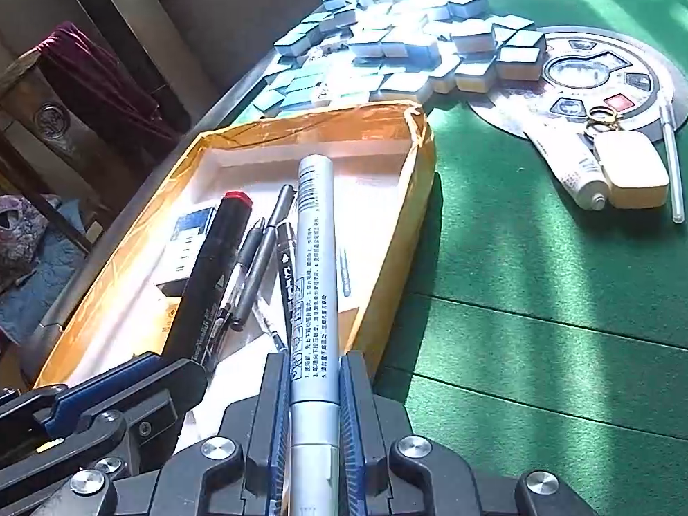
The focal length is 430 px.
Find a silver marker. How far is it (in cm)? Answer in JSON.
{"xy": [314, 262], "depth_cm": 13.2}
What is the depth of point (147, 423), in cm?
11.9
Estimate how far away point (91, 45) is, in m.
0.962
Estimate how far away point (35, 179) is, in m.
1.477
